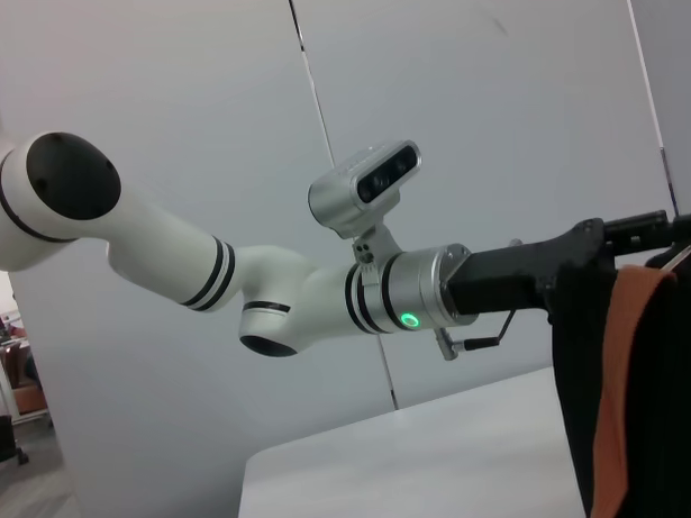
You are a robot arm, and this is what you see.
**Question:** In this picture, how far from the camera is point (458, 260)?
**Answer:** 18 in

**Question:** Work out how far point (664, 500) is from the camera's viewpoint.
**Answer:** 11 in

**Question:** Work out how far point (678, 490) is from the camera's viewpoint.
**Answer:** 10 in

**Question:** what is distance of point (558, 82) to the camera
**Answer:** 31 in

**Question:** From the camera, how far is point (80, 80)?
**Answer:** 30 in

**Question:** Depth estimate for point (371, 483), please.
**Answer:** 25 in

